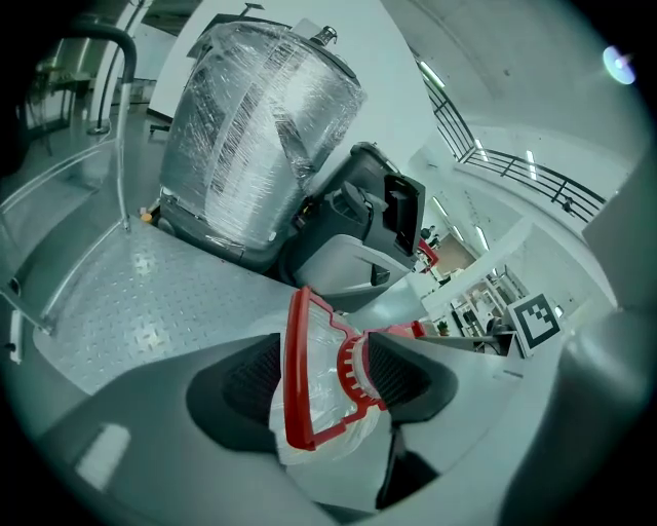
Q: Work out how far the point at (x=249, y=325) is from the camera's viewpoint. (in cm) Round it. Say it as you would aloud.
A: fifty-two centimetres
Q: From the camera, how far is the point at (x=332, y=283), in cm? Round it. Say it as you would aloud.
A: eighty-one centimetres
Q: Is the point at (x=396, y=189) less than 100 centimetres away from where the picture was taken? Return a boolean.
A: true
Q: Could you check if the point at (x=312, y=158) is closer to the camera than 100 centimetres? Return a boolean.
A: true
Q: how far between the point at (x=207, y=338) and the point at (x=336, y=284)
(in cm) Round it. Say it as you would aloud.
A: sixty-one centimetres
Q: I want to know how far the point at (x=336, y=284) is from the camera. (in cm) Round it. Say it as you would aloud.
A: eighty-one centimetres
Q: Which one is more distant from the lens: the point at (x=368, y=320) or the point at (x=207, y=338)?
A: the point at (x=368, y=320)
